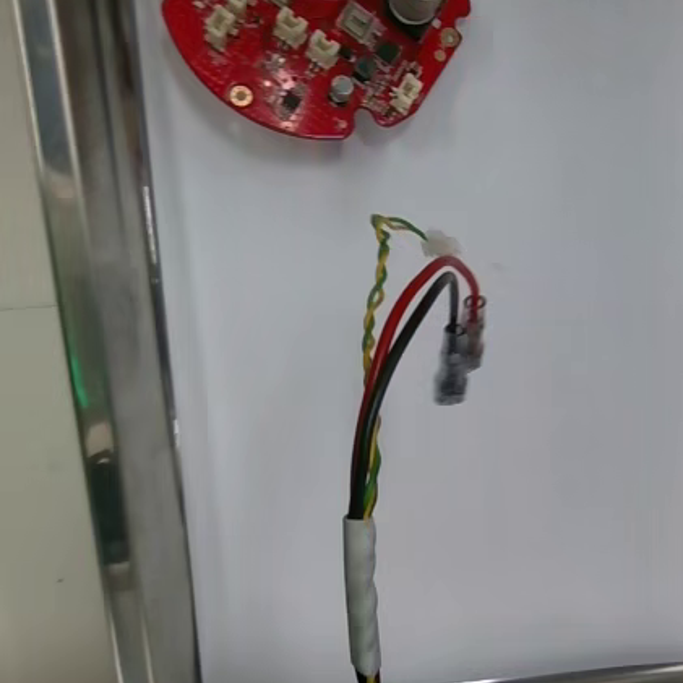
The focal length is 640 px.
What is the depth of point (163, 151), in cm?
20.2
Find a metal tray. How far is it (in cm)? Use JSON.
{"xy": [80, 373], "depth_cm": 18.6}
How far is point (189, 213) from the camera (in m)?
0.207
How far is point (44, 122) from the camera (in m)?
0.172
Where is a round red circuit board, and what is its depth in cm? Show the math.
Position in the image: (309, 18)
Edges: (163, 13), (468, 13)
Size in pixels = 468 - 163 = 305 px
Real size ~ 9.3 cm
Distance = focal length * real size / size in pixels = 640 * 9.3 / 305 = 19.5 cm
